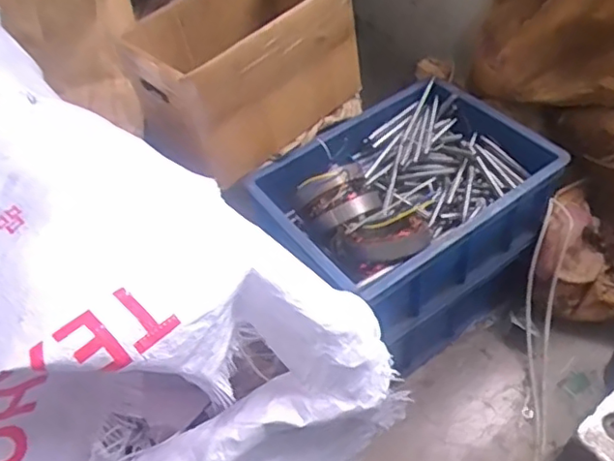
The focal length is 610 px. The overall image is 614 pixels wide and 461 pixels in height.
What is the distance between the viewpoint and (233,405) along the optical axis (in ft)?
2.238

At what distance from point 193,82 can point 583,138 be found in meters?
0.643

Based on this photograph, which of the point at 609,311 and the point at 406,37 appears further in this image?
the point at 406,37

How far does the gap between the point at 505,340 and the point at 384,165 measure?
0.359 meters

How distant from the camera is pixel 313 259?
818 millimetres

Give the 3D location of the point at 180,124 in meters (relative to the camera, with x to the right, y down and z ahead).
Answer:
(-0.185, -0.155, 0.891)

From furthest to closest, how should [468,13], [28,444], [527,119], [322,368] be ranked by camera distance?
[468,13] → [527,119] → [322,368] → [28,444]

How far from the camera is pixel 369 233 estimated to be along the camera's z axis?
843mm

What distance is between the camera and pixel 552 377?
38.42 inches

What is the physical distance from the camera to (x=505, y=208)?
34.08 inches

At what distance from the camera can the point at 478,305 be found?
1.026 meters

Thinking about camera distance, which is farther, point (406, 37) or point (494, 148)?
point (406, 37)

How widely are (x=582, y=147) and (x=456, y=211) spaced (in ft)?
0.833

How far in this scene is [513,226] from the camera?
0.934 metres

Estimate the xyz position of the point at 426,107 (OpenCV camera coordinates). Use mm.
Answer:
(206, -212, 1047)

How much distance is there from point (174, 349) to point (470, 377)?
0.613 meters

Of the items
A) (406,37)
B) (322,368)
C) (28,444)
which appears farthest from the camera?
(406,37)

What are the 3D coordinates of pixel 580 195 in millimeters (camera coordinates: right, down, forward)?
(459, -59, 1019)

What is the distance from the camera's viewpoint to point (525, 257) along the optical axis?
101.3 centimetres

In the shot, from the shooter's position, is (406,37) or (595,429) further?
(406,37)

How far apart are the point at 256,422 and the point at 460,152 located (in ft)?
1.881

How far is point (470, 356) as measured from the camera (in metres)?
1.004

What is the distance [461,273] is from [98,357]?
578mm
